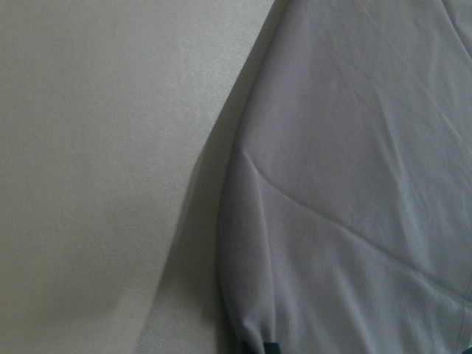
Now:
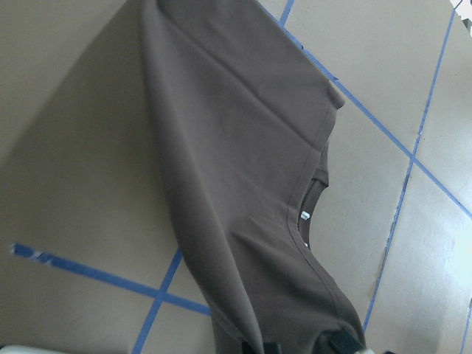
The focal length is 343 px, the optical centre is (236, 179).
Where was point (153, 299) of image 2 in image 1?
out of view
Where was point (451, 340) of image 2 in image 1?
out of view
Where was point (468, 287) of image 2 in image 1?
out of view
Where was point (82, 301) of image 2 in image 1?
out of view
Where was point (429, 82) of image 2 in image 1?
out of view
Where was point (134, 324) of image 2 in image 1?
out of view
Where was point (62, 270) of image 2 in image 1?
out of view
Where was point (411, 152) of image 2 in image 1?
out of view
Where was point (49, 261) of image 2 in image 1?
out of view
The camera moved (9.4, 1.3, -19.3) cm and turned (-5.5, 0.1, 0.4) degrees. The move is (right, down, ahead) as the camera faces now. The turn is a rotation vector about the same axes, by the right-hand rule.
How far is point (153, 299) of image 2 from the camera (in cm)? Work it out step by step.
Same point in image 1: out of view, so can't triangulate
Depth ≈ 38.5 cm
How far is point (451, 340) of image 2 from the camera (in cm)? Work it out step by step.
Same point in image 1: out of view, so can't triangulate
Depth ≈ 78.4 cm
